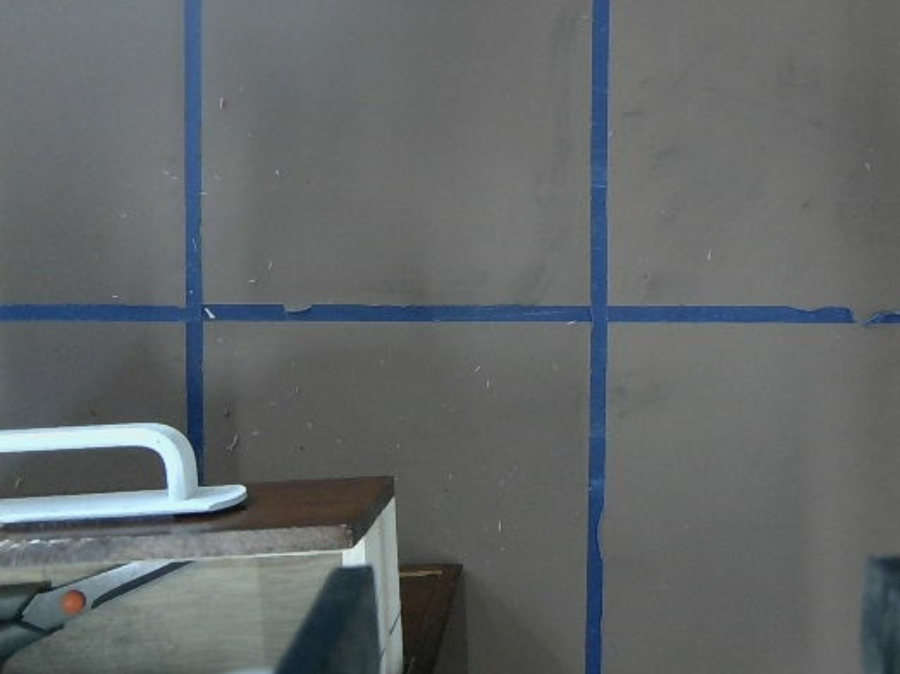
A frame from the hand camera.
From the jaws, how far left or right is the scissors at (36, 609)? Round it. Left 0.25 m.
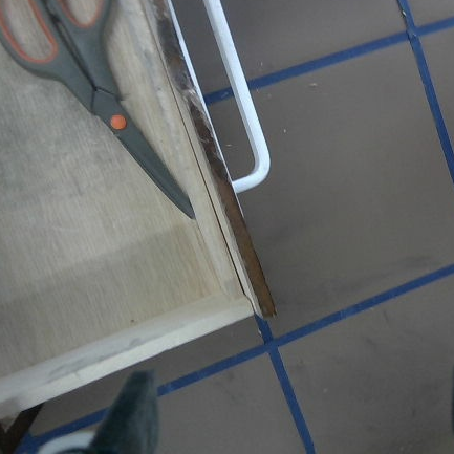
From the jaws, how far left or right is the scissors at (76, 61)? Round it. Left 0.13 m.
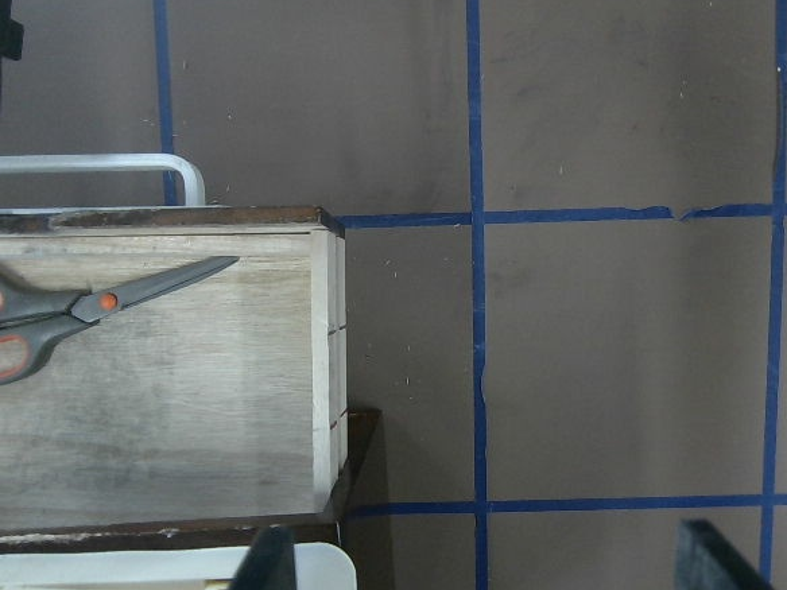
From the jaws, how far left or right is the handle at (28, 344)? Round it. Left 0.26 m.
